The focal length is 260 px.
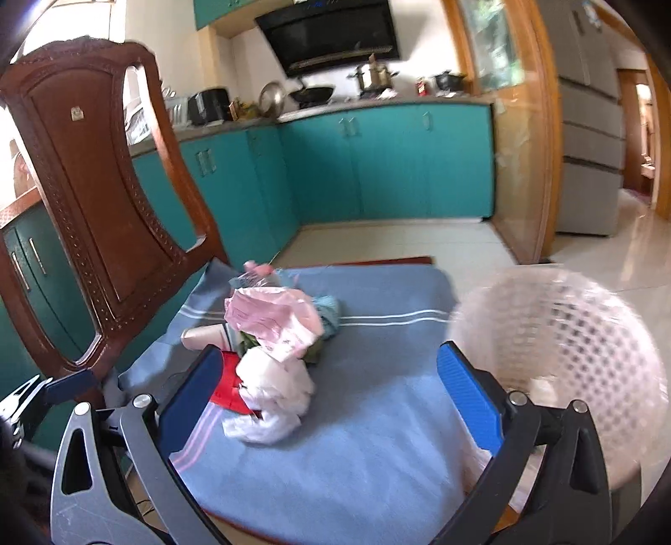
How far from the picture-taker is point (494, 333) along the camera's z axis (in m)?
0.260

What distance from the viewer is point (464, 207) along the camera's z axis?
1385 millimetres

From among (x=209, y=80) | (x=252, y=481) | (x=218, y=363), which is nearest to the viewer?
(x=218, y=363)

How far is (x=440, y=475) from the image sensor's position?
0.452 feet

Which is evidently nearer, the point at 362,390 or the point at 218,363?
the point at 218,363

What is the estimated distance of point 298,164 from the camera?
147.5 centimetres

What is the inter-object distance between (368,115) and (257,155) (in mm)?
642

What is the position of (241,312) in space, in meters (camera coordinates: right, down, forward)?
(-0.076, 0.034, 0.205)

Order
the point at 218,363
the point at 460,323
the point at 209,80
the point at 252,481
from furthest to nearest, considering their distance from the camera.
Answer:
the point at 209,80, the point at 460,323, the point at 252,481, the point at 218,363

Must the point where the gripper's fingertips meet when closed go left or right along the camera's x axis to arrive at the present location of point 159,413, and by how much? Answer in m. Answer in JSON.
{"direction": "left", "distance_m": 0.055}

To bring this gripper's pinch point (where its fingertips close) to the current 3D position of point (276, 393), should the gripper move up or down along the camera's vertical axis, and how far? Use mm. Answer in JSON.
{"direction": "down", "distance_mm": 64}

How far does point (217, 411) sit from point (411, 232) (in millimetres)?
1401

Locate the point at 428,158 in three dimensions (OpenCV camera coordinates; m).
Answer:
(0.543, -0.640, 1.286)

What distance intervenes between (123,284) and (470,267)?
4.025 ft

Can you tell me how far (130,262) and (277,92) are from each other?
1.625 metres

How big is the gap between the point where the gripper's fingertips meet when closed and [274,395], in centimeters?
10.4

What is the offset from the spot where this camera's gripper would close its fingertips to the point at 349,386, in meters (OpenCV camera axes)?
(0.016, 0.076, 0.106)

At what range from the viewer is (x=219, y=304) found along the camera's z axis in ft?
1.348

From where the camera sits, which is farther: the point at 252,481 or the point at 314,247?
the point at 314,247

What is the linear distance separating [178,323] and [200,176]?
2.152 ft

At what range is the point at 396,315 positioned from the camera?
12.00 inches

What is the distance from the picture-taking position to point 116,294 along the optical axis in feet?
0.849

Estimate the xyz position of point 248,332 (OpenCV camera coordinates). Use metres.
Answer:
(-0.074, 0.053, 0.217)

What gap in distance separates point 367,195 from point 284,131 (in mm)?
645

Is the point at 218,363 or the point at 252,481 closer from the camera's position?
the point at 218,363

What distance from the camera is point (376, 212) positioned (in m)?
1.545

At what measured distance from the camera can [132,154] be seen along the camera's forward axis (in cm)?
50.3
